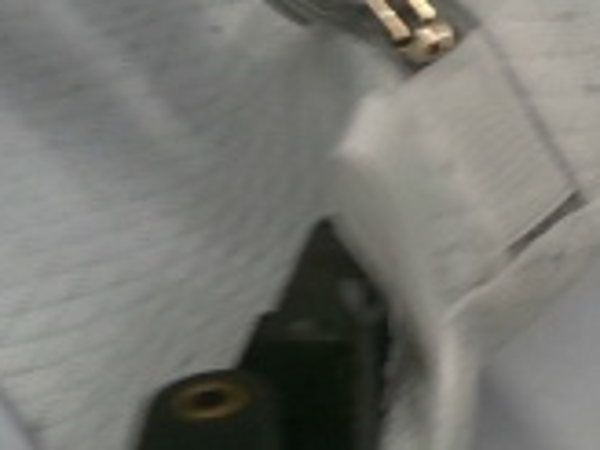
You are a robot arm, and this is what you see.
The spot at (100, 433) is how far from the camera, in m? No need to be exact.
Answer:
0.14 metres
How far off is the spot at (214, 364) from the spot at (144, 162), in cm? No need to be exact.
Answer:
4 centimetres
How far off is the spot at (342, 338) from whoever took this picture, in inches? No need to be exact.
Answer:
3 inches
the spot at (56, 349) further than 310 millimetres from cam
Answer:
no
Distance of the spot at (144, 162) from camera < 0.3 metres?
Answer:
yes
